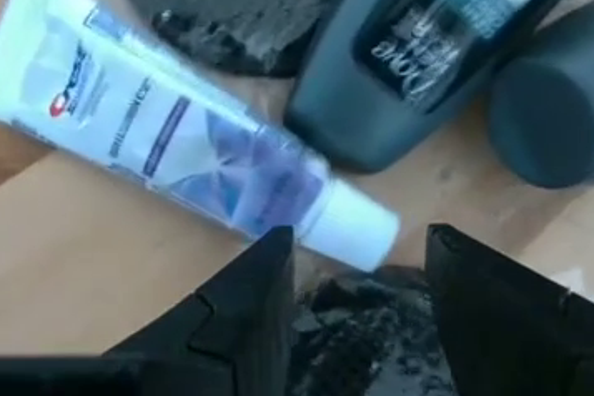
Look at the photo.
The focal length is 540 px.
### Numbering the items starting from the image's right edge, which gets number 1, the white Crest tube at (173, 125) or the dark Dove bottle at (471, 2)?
The dark Dove bottle.

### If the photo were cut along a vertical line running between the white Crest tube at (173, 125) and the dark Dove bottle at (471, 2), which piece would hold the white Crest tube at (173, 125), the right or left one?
Left.

